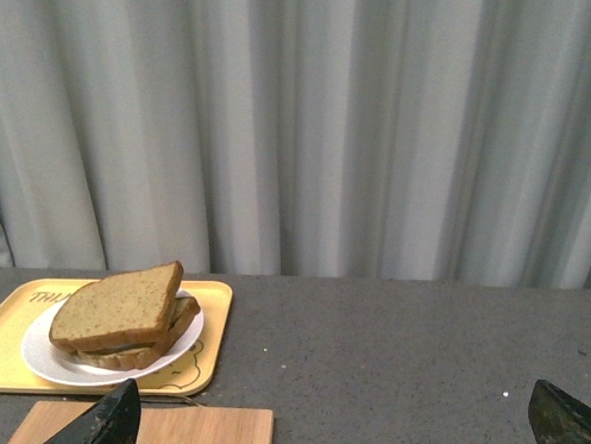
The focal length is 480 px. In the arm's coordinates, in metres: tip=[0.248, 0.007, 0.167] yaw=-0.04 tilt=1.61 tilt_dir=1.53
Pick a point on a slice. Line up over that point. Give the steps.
Slice: pixel (120, 310)
Where the gripper would land: below the image
Error right in the image ~ -0.194 m
Error up in the image ~ 0.360 m
Image right, in the arm's axes = (cos(yaw), sin(yaw)) = (cos(-0.04), sin(-0.04)) = (0.999, -0.040)
Image up, in the arm's axes = (-sin(yaw), cos(yaw)) = (0.040, 0.999)
Move = error right * image right + error up * image up = -0.194 * (0.999, -0.040) + 0.360 * (0.040, 0.999) = (-0.179, 0.367) m
Target = tip + move = (0.248, 0.007) + (-0.179, 0.367) = (0.069, 0.374) m
Distance to move = sqrt((-0.179)**2 + 0.367**2) = 0.408 m
Lined up to begin with (within 0.02 m)? 0.408 >= 0.02, so no
